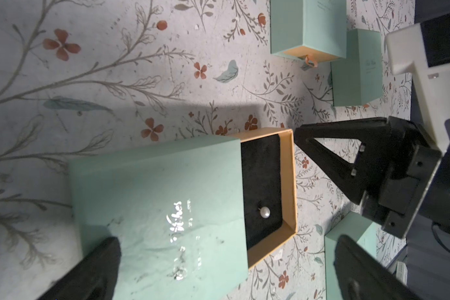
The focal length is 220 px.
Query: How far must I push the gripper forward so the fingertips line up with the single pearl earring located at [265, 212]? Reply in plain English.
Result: Roughly 0.062 metres.
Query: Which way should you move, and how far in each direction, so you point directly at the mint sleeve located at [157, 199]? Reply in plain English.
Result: 0.032 metres left and 0.013 metres up should do it.
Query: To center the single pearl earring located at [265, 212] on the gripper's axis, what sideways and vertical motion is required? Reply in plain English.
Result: Aligning the claw with the single pearl earring located at [265, 212] in the gripper frame takes 0.032 metres right and 0.047 metres down.
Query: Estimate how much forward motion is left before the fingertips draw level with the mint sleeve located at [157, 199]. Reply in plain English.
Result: Looks like 0.013 metres.
